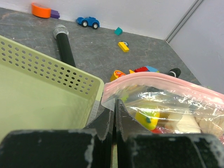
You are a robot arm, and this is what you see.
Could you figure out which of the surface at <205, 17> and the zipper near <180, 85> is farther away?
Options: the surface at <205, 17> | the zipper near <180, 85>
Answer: the surface at <205, 17>
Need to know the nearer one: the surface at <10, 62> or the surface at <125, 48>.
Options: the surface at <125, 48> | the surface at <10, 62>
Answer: the surface at <10, 62>
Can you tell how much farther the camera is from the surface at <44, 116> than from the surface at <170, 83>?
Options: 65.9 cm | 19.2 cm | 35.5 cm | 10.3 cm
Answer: 19.2 cm
